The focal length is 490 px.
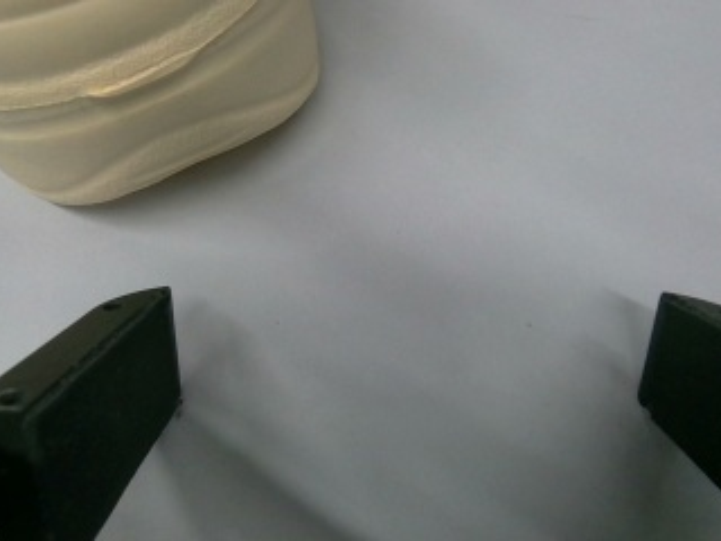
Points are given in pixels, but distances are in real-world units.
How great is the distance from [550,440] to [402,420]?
1.38 inches

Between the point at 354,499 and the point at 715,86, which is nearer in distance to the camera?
the point at 354,499

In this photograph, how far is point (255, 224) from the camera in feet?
0.452

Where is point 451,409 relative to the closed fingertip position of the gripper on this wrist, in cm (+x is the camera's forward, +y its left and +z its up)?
(0.5, -1.3, -2.5)

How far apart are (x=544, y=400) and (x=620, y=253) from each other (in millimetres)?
47

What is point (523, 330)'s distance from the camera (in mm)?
125

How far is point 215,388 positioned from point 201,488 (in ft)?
0.063

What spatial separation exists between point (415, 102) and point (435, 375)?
86 mm

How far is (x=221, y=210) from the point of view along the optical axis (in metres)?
0.140

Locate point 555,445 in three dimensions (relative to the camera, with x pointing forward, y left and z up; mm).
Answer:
(114, -46, -41)

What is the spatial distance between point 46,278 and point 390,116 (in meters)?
0.110

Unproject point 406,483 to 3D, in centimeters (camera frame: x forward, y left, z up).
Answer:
(11.1, -1.1, -4.9)

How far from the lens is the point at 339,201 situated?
0.141 m

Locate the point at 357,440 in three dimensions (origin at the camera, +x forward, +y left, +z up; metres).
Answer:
(0.114, 0.001, -0.040)

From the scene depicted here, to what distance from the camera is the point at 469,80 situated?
0.159 meters

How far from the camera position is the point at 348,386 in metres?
0.119

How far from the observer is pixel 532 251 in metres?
0.134

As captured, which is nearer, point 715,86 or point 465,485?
point 465,485

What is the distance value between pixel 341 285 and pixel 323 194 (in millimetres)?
29

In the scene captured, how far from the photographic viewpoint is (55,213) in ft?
0.459

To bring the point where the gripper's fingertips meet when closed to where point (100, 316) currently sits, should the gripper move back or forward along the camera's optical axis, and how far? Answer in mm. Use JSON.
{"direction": "back", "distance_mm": 34}

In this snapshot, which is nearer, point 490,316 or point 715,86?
point 490,316

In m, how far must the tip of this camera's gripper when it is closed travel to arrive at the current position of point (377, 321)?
0.015

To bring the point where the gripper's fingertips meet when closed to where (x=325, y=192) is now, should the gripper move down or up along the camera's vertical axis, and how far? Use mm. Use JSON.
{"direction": "up", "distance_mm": 31}

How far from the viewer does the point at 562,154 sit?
147 mm

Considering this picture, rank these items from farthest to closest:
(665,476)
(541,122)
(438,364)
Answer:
(541,122)
(438,364)
(665,476)

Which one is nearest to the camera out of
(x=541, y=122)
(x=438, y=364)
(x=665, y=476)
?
(x=665, y=476)
